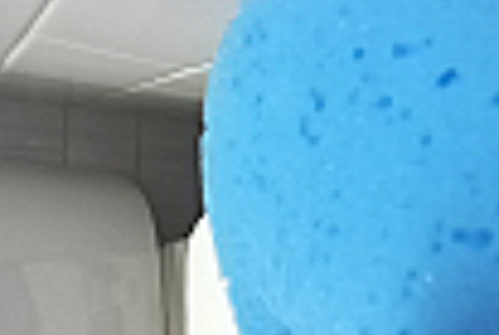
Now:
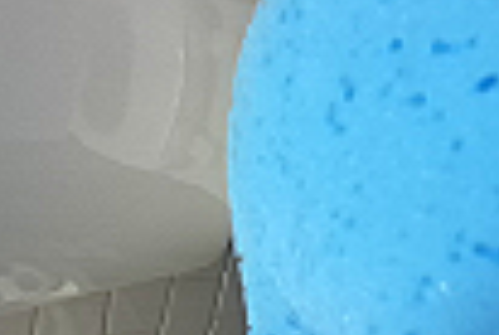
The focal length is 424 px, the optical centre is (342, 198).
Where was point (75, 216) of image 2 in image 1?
out of view
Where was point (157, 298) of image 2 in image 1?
out of view
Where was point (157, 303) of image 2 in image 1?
out of view
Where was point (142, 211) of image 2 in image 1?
out of view
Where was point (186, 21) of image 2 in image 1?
[49, 284]
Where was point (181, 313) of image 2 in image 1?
out of view
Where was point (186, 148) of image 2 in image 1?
out of view
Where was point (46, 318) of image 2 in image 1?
out of view
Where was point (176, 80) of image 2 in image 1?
out of view
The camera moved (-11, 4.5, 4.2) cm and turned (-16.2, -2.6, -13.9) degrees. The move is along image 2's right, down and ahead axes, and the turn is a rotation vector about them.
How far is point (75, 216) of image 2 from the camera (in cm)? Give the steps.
Same point in image 1: out of view, so can't triangulate
Depth ≈ 32.1 cm
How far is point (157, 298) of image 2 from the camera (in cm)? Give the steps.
Same point in image 1: out of view, so can't triangulate
Depth ≈ 62.0 cm
